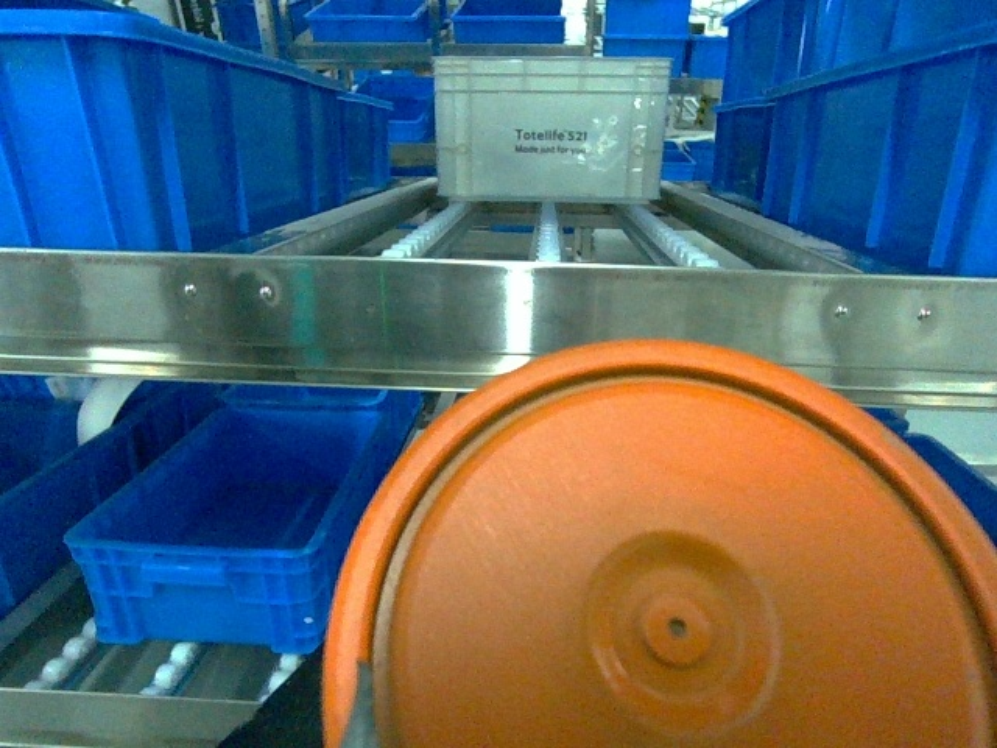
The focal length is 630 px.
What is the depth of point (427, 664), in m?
0.10
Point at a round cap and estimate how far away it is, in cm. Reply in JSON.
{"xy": [645, 544], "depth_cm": 10.7}
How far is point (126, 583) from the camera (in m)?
0.78
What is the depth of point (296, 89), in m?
0.70
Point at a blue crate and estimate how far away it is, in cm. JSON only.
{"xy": [203, 560], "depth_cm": 75.4}
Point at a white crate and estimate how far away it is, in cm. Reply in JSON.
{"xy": [541, 128], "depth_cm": 102.9}
